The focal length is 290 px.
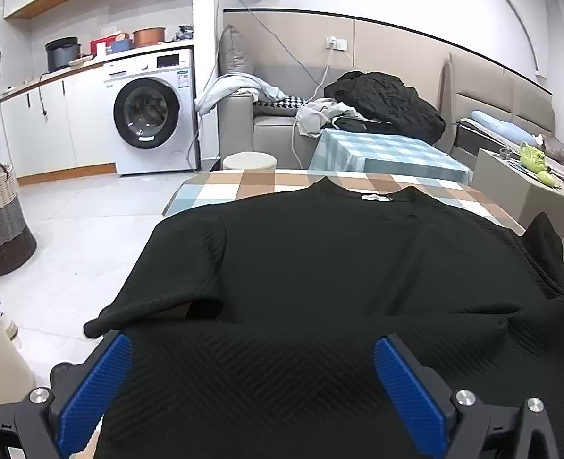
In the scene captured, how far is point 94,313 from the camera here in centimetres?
100.3

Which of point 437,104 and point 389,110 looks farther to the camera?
point 437,104

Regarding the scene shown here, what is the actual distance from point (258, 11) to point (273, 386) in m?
3.24

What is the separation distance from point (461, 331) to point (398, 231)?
0.27 metres

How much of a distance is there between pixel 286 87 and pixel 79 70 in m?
2.05

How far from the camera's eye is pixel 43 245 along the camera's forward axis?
55.15 inches

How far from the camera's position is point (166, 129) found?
2.14 metres

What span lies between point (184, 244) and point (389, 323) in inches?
11.71

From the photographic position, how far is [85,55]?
6.809 feet

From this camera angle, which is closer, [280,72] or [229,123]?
[229,123]

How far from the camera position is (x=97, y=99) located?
6.958ft

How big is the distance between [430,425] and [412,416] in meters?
0.01

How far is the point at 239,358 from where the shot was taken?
0.831ft

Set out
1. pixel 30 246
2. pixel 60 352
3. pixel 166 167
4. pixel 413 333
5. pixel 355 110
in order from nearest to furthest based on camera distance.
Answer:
pixel 413 333
pixel 60 352
pixel 30 246
pixel 355 110
pixel 166 167

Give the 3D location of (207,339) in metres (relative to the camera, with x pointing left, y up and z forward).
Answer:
(0.071, -0.106, 0.262)

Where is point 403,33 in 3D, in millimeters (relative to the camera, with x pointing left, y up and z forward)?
(-1379, 2150, 2462)

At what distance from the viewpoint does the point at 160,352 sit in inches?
9.62

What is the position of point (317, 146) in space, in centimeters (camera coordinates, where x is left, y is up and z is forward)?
(-23.4, 52.8, 180.8)

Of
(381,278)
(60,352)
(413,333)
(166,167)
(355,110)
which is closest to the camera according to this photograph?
(413,333)

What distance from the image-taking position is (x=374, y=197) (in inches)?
26.04

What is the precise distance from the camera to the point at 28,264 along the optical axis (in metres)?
1.23

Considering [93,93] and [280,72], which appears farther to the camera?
[280,72]

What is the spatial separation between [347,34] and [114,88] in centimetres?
234.0
